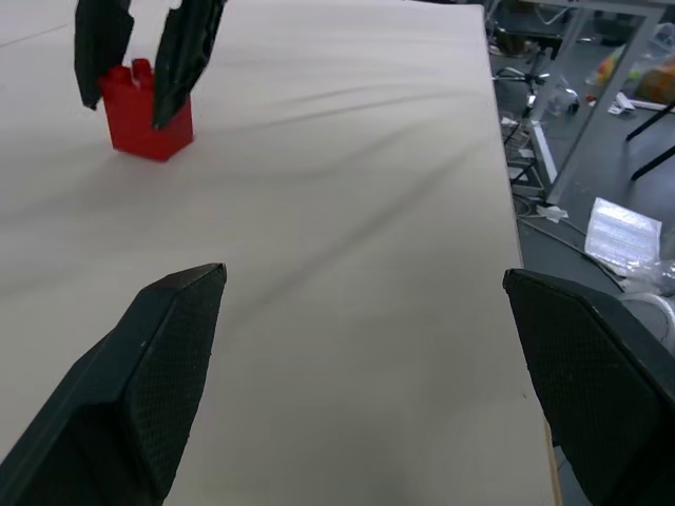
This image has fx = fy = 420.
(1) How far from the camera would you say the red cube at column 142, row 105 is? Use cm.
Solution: 20.8cm
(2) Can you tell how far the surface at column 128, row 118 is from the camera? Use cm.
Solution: 21.6cm
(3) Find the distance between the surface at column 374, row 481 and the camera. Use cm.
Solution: 10.3cm
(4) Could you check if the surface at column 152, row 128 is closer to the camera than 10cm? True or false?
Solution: false
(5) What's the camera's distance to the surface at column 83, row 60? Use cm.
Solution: 20.5cm
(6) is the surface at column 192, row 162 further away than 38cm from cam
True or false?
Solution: false
